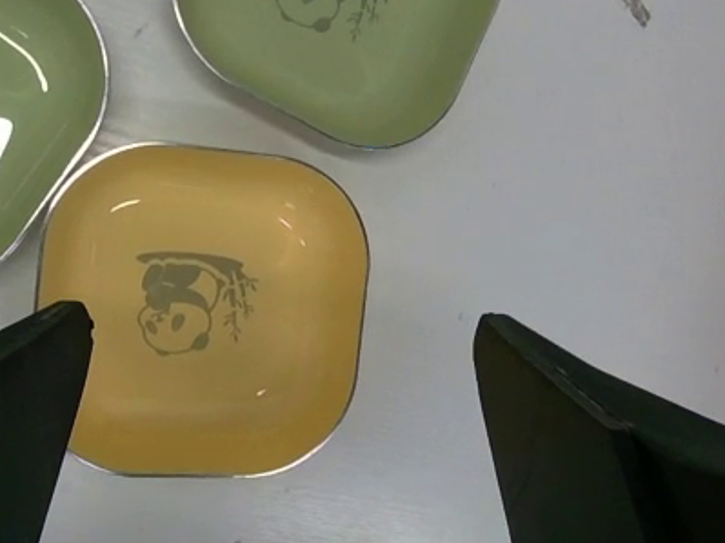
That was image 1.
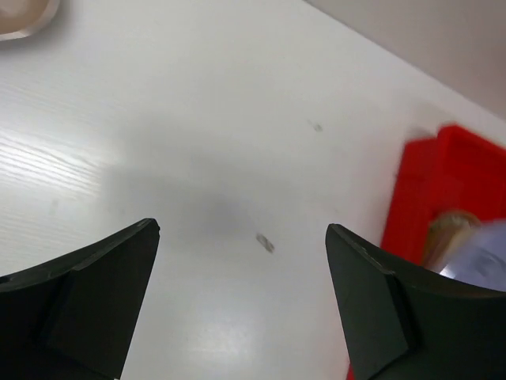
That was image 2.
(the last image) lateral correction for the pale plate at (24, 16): Left
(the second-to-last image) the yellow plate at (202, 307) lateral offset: Left: 4.5 centimetres
